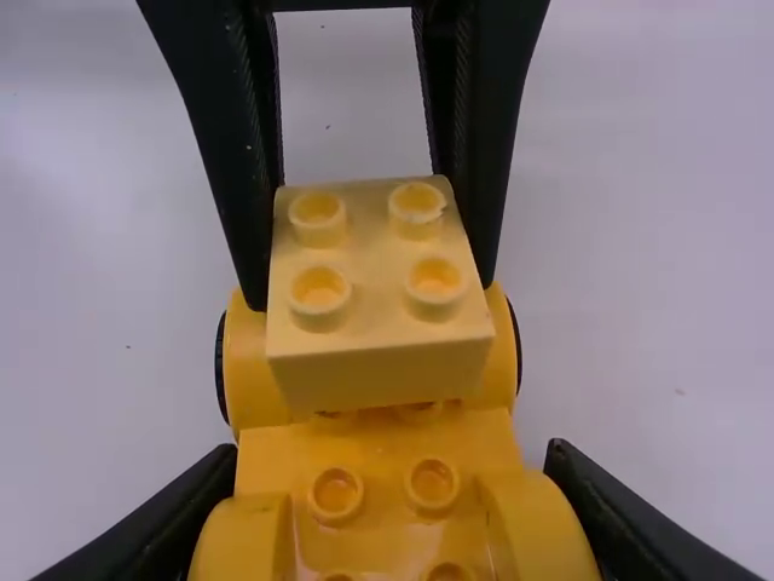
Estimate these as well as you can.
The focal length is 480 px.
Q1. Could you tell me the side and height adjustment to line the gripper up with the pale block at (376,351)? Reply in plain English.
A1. For the TCP to aim directly at the pale block, the required in-plane correction is 0.1 inches left and 1.4 inches up.

